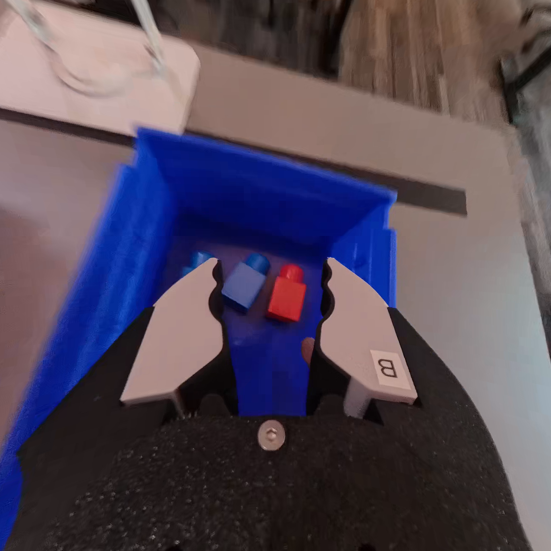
(1) Quick one: the spot at pixel (549, 203) nearer the lens than the spot at pixel (509, 232)? Yes or no?
Solution: no
(2) Which of these is closer to the viewer: the spot at pixel (190, 88) or the spot at pixel (390, 197)?
Solution: spot at pixel (390, 197)
(3) What distance is the spot at pixel (369, 223) from the camera at, in m? Leave out the unit.
Solution: 0.218
(4) In terms of distance from the camera, does the spot at pixel (327, 382) exceed the spot at pixel (225, 220)? Yes or no?
Solution: no
(5) Give me the direct distance from the spot at pixel (225, 220) to the spot at pixel (509, 232). [m] Leave out the unit.
Solution: 0.416
(6) If you stretched a string from the spot at pixel (327, 382) straight to the spot at pixel (190, 88), how long would it be, in m? Leave out the unit.
Solution: 0.389
